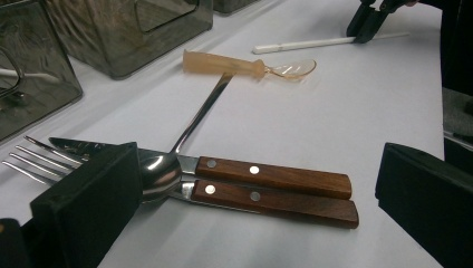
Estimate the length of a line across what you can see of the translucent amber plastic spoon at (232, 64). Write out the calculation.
True size ~ 13.6 cm
Edge pixels: (182, 61), (312, 70)
Apparent size = sqrt((312 - 182)**2 + (70 - 61)**2) = 130 px
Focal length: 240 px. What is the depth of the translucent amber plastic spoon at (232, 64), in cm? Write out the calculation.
Depth = focal length * true size / apparent size = 240 * 13.6 / 130 = 25.1 cm
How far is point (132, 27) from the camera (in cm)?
20.3
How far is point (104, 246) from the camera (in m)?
0.067
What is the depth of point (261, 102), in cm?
21.7
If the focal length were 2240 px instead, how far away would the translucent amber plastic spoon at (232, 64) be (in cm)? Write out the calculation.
Depth = focal length * true size / apparent size = 2240 * 13.6 / 130 = 234.3 cm
